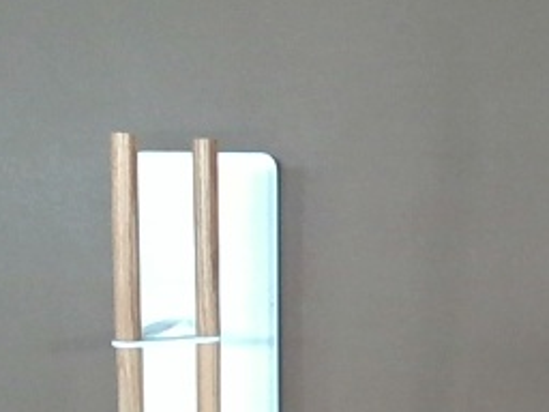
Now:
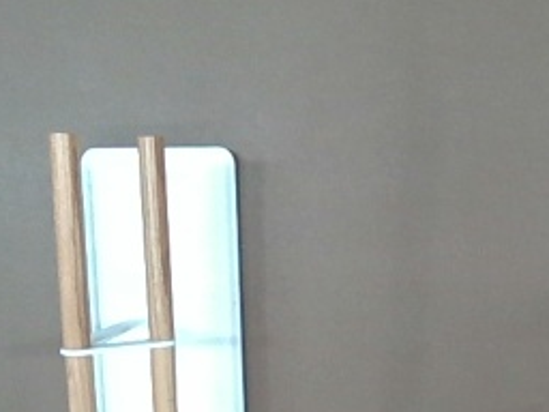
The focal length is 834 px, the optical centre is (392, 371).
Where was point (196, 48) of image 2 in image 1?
[243, 58]
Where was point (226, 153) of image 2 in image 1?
[269, 159]
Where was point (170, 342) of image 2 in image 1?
[216, 337]
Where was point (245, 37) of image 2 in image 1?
[291, 49]
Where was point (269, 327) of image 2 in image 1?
[305, 328]
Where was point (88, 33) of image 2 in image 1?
[141, 41]
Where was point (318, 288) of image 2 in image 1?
[354, 292]
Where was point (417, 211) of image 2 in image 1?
[452, 219]
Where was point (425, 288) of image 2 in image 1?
[458, 294]
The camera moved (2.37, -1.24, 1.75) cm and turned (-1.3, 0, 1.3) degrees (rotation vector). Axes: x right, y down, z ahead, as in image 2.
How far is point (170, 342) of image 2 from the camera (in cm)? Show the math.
Same point in image 1: (216, 337)
Lens distortion: small
Corrected for the turn = (216, 337) rotated by (1.3, 0, -1.3) degrees = (215, 322)
Shift in x = 215 - 170 = 45 px
Pixels from centre = 215 - 392 = -177 px
Depth = (focal length · move right - pixels from centre · move ahead) / shift = (834 · 2.37 - (-177) · 1.75) / 45 = (1976.58 - (-309.75)) / 45 = 2286.33 / 45 = 50.8 cm
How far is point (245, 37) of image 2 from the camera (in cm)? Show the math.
Same point in image 1: (291, 49)
Lens distortion: small
Corrected for the turn = (291, 49) rotated by (1.3, 0, -1.3) degrees = (283, 29)
Shift in x = 283 - 245 = 38 px
Pixels from centre = 283 - 392 = -109 px
Depth = (focal length · move right - pixels from centre · move ahead) / shift = (834 · 2.37 - (-109) · 1.75) / 38 = (1976.58 - (-190.75)) / 38 = 2167.33 / 38 = 57.0 cm
